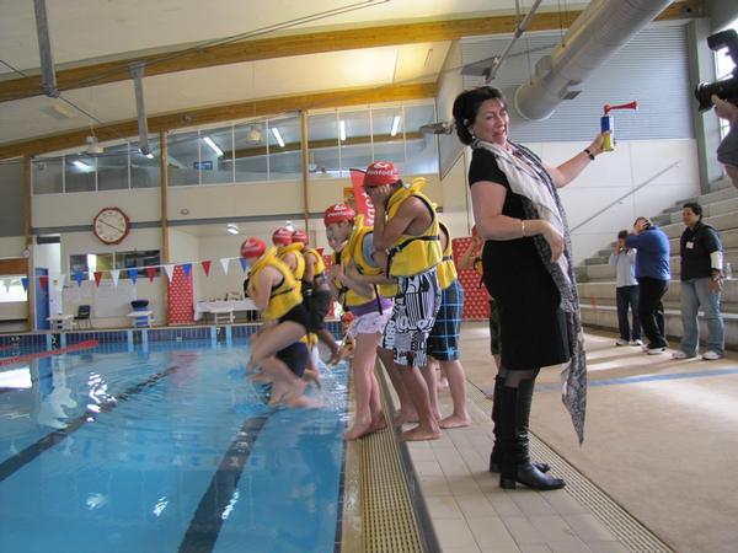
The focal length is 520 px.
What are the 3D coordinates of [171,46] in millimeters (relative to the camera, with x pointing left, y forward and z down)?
(4259, 11188, -4976)

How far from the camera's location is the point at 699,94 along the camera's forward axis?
1.55 m

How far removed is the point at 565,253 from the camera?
1.94 meters

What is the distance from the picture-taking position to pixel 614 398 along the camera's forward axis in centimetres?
357

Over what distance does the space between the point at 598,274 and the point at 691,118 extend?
484 centimetres

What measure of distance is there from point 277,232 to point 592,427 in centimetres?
350

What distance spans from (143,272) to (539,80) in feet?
41.9

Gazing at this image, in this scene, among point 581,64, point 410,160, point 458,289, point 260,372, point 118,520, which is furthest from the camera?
point 410,160

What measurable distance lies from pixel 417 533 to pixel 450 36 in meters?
11.6

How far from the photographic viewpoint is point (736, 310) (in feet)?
20.7

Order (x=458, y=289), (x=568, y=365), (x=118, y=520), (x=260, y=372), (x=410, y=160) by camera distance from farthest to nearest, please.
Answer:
1. (x=410, y=160)
2. (x=260, y=372)
3. (x=458, y=289)
4. (x=118, y=520)
5. (x=568, y=365)

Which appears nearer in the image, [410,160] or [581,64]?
[581,64]

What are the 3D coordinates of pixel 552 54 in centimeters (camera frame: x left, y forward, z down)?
(-319, 898, -385)

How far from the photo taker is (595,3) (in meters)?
7.45

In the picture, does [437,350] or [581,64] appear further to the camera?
[581,64]

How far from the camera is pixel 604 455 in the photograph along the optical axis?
2.42m

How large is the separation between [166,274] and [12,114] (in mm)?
5893

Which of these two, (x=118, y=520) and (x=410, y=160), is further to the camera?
(x=410, y=160)

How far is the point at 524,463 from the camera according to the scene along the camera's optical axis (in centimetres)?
204

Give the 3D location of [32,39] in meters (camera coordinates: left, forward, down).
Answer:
(6.66, 10.27, -4.69)

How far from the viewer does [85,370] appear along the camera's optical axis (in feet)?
26.4

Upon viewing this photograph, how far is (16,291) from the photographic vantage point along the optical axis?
55.3 feet

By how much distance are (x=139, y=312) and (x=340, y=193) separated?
23.1 ft
